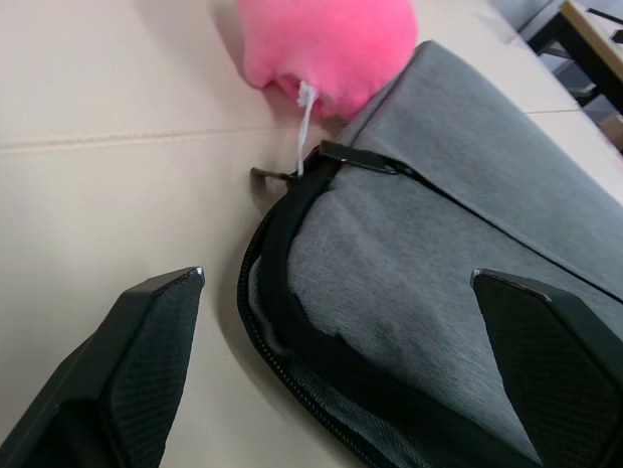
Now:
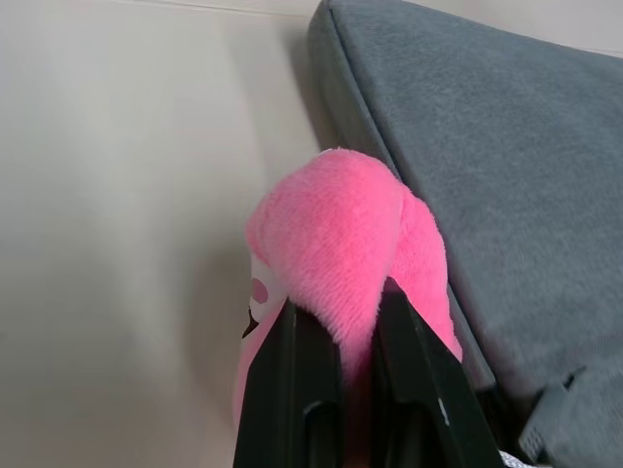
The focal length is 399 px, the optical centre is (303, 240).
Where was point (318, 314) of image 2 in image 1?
moved
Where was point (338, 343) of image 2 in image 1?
moved
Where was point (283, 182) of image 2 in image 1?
moved
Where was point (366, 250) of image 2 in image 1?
moved
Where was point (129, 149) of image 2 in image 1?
out of view
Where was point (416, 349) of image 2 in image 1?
on the gripper
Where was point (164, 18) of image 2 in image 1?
out of view
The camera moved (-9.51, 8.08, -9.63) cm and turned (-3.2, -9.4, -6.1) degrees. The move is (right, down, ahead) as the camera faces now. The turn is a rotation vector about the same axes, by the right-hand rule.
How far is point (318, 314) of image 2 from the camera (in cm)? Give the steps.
Same point in image 1: it moved, so can't triangulate
Estimated depth ≈ 6.6 cm
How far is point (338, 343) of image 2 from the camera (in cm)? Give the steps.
Same point in image 1: it moved, so can't triangulate
Estimated depth ≈ 6.4 cm
